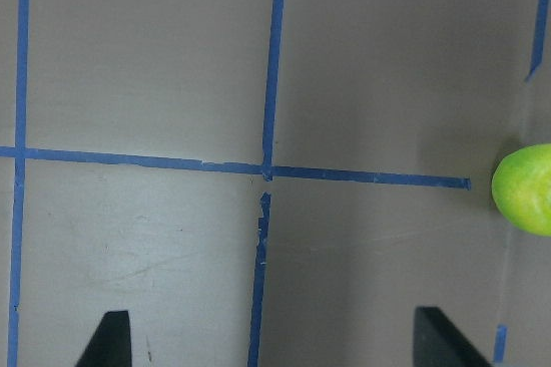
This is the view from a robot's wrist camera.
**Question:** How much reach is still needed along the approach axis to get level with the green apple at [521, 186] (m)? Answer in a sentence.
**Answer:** Depth-wise, along the approach, the green apple at [521, 186] lies in front of the fingers by 0.24 m.

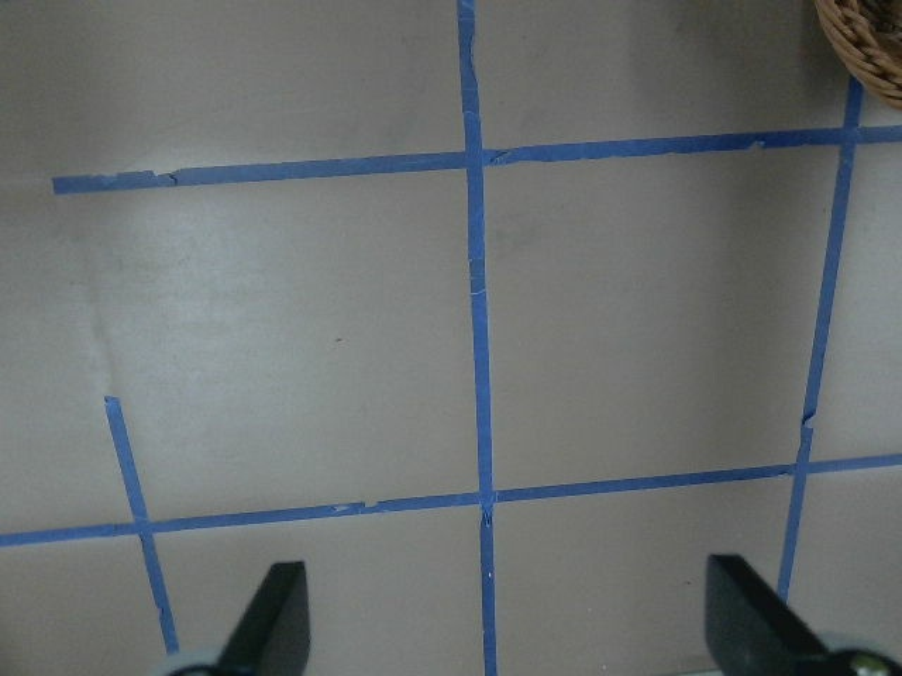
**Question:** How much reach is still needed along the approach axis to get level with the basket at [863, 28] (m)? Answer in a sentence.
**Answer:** Depth-wise, along the approach, the basket at [863, 28] lies in front of the fingers by 0.18 m.

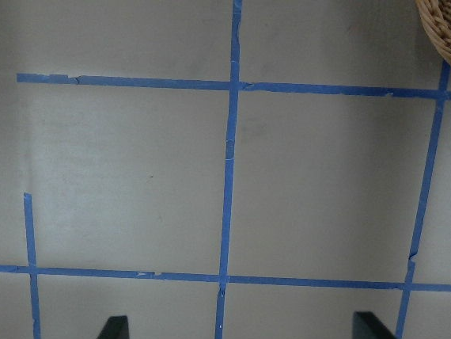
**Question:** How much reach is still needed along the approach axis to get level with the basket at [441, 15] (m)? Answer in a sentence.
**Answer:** Depth-wise, along the approach, the basket at [441, 15] lies in front of the fingers by 0.20 m.

